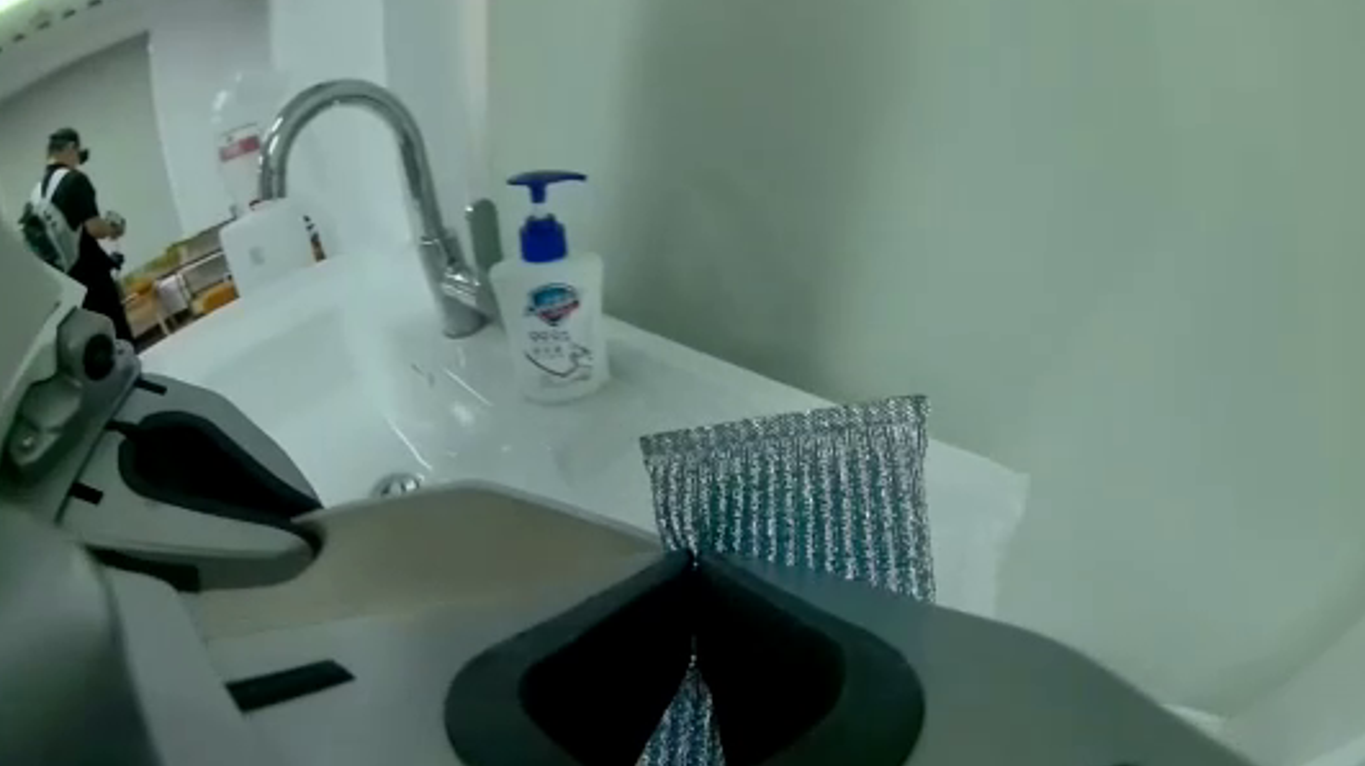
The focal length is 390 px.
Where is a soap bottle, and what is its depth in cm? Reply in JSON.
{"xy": [551, 294], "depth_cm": 24.5}
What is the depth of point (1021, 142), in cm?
20.5
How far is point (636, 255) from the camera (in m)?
0.45
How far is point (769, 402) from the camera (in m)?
0.27
